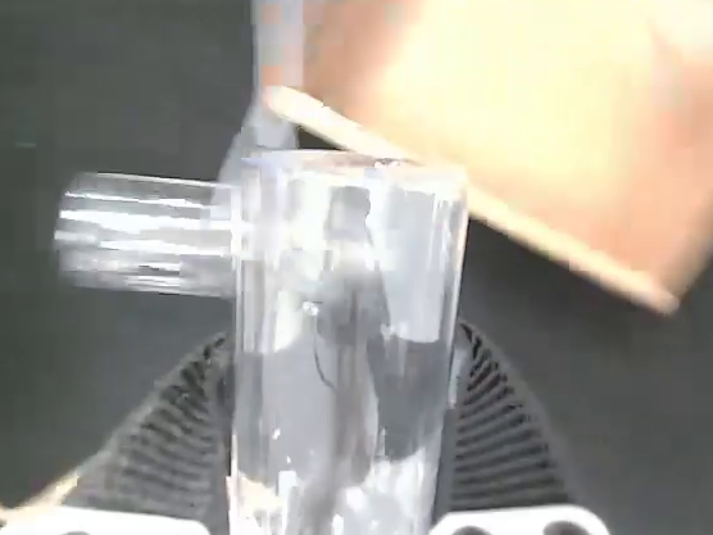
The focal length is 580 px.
Check whether the distance from the camera to the point at (335, 123) is below 12 cm. (yes/no)
=> No
How far would I have to move to get from the point at (621, 87) to the point at (3, 253) in a straight line? Round it. Tell me briefly.
=> Approximately 25 cm.
Quick one: depth of the point at (258, 45)? Round it. Tell me briefly.
=> Roughly 22 cm from the viewpoint.
Please tell me the depth of the point at (58, 443) as seen from the camera. Round it. Answer in a sentence.
=> I'd estimate 25 cm.
Please tell me the depth of the point at (500, 243) as seen from the camera. Round it. Answer in a sentence.
=> The point at (500, 243) sits about 25 cm away.
what depth is the point at (3, 253) at
Round it. Tell me briefly.
=> Somewhere near 23 cm.
What's the camera depth reading for the point at (621, 87)? Round it. Tell me briefly.
=> Looks like 24 cm.
